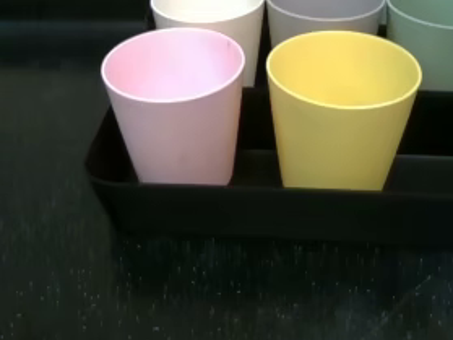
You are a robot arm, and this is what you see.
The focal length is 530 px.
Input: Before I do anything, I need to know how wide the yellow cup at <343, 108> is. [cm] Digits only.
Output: 6.3
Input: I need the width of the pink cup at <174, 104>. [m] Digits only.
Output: 0.065
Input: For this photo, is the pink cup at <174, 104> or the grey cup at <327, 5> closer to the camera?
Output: pink cup
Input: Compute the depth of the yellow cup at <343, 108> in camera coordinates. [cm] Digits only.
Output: 22.7
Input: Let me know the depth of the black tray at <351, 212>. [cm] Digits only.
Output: 25.8
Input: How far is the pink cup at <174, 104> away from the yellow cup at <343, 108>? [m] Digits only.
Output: 0.076
